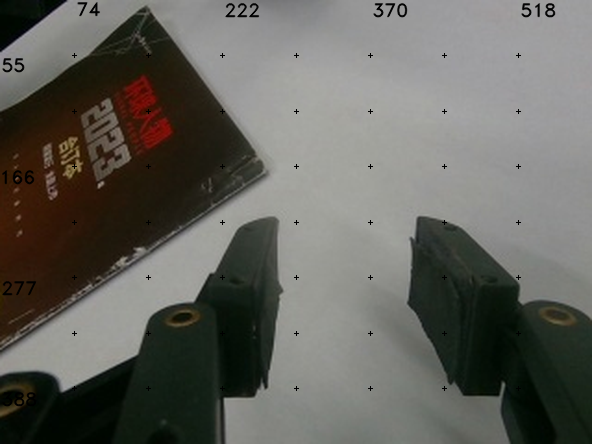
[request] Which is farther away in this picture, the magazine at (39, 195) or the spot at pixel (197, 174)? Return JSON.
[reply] {"result": "magazine at (39, 195)"}
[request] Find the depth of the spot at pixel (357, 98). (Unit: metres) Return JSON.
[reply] {"result_m": 0.19}
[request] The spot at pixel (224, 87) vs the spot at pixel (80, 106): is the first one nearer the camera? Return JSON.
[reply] {"result": true}
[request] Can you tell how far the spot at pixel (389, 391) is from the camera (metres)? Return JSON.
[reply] {"result_m": 0.12}
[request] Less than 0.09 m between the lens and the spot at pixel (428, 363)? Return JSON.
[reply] {"result": false}
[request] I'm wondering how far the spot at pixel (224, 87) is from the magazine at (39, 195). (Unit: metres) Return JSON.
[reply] {"result_m": 0.12}
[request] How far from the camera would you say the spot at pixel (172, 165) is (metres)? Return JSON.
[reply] {"result_m": 0.21}
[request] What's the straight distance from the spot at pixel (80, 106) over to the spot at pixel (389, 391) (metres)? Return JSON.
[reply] {"result_m": 0.27}
